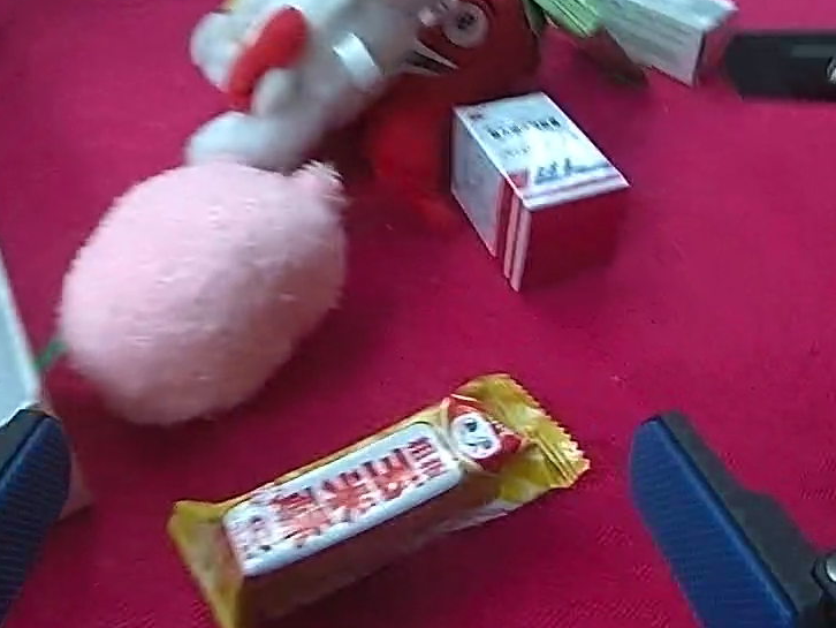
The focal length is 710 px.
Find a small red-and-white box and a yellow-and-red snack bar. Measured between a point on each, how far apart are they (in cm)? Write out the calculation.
Small red-and-white box: at (536, 182), depth ≈ 18.4 cm
Yellow-and-red snack bar: at (379, 498), depth ≈ 12.7 cm
Offset in the image plane ≈ 7.6 cm
Depth offset = 18.4 - 12.7 = 5.7 cm
Total distance = sqrt(offset in the image plane^2 + depth offset^2) = sqrt(7.6^2 + 5.7^2) = 9.5 cm
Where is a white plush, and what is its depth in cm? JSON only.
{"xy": [324, 55], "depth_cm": 19.5}
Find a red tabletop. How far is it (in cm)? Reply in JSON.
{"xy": [759, 316], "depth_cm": 18.5}
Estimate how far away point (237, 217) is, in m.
0.162
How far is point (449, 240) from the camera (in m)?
0.214
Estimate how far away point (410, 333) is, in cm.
18.9
